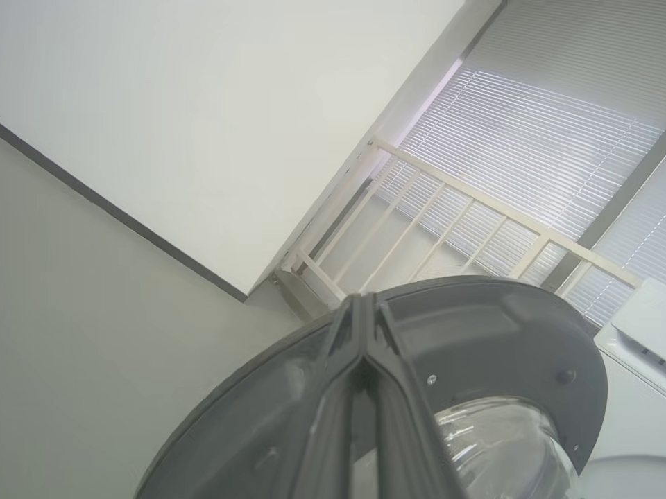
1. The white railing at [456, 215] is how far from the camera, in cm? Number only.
163.2
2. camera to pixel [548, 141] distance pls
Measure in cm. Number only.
157.2
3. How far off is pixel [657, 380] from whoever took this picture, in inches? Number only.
14.7
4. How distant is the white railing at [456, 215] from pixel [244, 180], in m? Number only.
1.020
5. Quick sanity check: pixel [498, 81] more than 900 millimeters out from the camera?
yes
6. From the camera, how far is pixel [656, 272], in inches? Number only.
44.0
